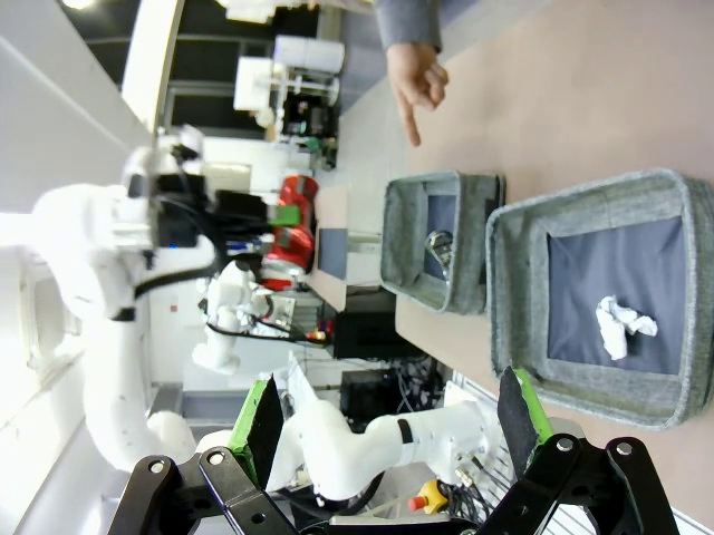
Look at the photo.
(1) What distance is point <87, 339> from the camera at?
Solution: Point <87, 339> sits about 124.7 in away.
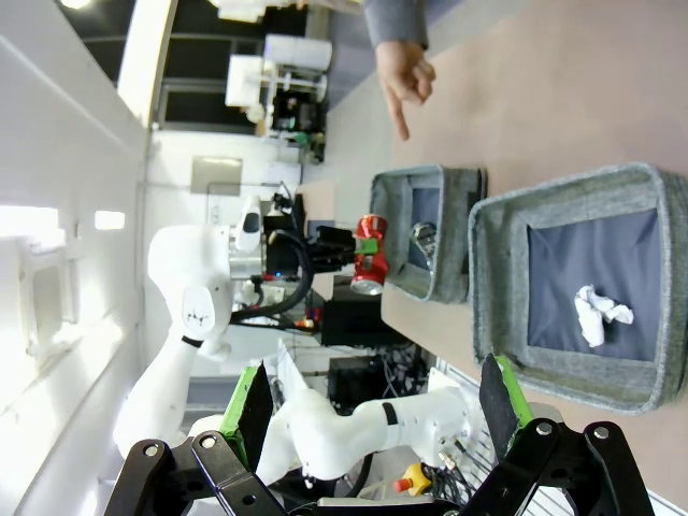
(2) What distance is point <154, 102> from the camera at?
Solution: Point <154, 102> sits about 189.4 in away.
